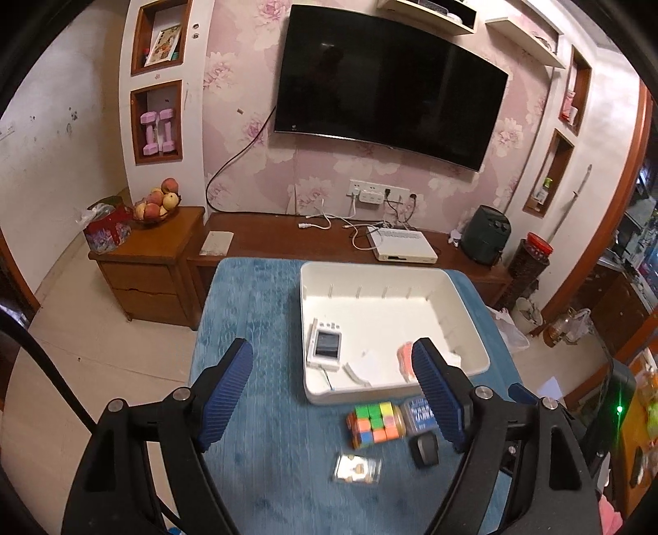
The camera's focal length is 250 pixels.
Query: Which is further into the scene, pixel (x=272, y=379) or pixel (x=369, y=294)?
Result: The farther one is pixel (x=369, y=294).
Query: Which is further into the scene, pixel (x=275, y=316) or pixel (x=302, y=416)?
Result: The farther one is pixel (x=275, y=316).
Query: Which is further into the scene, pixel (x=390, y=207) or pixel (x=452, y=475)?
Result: The farther one is pixel (x=390, y=207).
